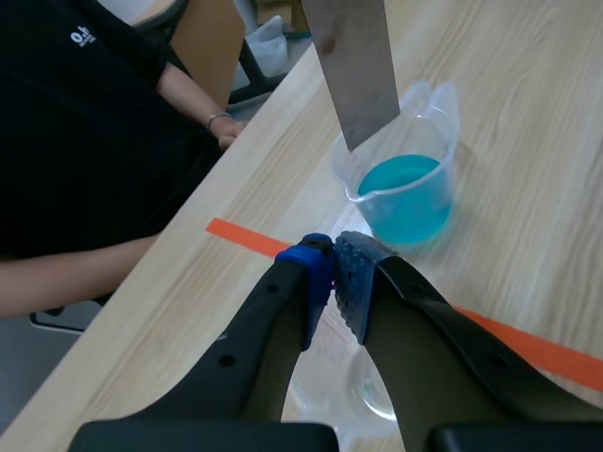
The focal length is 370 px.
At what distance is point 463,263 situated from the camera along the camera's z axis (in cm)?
29.3

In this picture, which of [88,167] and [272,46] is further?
[272,46]

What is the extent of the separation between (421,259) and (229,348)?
0.861 ft

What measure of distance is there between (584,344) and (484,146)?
191 millimetres

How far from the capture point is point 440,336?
0.07 meters

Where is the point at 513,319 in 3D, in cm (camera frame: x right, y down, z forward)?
(14.6, 6.0, 25.6)

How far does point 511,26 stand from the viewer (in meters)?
0.42

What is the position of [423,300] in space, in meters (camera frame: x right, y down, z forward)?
(0.027, 0.015, 0.084)

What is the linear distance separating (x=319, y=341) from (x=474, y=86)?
314 mm

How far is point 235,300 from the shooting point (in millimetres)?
358

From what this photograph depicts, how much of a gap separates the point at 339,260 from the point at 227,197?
35.1 cm

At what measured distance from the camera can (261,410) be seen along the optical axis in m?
0.07

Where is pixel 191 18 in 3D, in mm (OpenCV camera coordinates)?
(-348, -668, 1135)

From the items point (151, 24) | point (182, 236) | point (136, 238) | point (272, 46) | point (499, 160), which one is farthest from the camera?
point (272, 46)

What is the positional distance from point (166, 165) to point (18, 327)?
1.360 feet

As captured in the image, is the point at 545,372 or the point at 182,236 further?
the point at 182,236

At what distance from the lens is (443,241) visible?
1.017 feet

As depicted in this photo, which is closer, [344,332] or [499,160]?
[344,332]

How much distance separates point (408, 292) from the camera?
0.288 feet

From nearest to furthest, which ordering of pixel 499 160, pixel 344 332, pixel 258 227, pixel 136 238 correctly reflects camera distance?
pixel 344 332
pixel 499 160
pixel 258 227
pixel 136 238

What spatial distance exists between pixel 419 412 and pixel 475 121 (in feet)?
1.16

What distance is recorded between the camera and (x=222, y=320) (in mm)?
351

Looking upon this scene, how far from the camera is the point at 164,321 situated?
0.38 m
